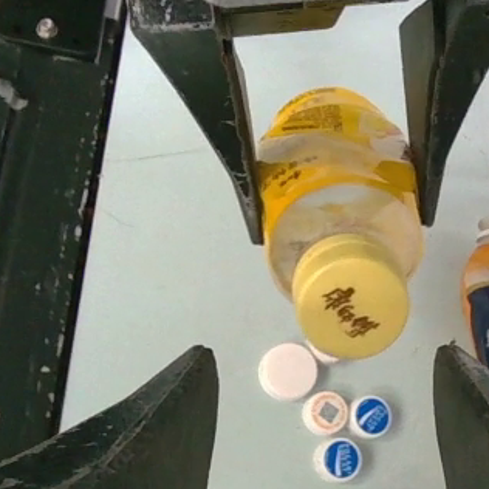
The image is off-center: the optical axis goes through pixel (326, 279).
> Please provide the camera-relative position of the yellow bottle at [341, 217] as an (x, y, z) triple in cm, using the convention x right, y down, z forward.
(0.4, -1.8, 19.8)
